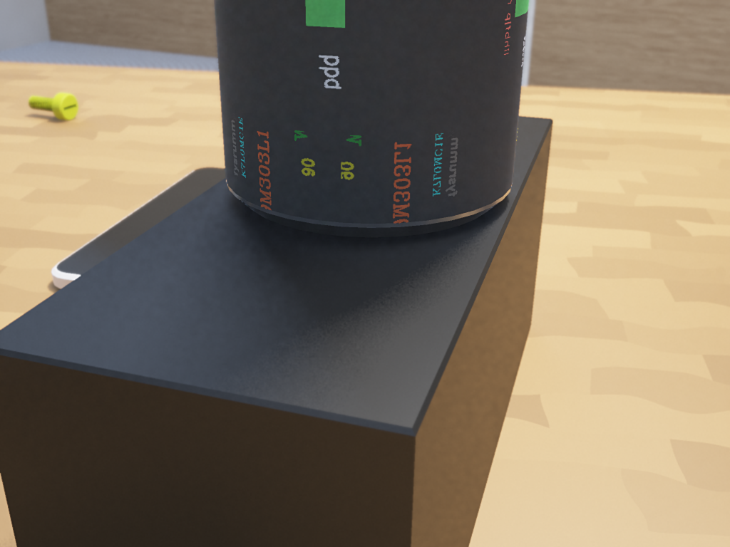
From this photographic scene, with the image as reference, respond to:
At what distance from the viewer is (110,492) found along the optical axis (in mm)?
147

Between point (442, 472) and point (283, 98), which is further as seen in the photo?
point (283, 98)

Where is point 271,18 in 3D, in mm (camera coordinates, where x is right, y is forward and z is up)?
(-19, 169, 52)

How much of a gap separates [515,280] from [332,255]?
0.076 meters

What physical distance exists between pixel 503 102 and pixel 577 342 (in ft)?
0.490

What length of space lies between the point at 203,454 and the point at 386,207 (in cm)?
7.0

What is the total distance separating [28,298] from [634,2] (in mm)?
3180

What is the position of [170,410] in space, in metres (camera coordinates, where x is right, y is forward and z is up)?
(-0.032, 0.134, -0.022)

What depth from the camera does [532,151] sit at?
0.250 m

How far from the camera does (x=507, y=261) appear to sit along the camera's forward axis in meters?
0.207

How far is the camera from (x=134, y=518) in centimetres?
14.8

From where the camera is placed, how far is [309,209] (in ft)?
0.600

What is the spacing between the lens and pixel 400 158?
0.176m

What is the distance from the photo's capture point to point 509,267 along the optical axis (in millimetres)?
214

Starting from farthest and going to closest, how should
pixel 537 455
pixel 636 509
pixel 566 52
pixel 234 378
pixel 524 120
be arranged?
pixel 566 52 > pixel 524 120 > pixel 537 455 > pixel 636 509 > pixel 234 378

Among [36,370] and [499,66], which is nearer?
[36,370]

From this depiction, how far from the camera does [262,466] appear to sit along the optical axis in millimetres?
133
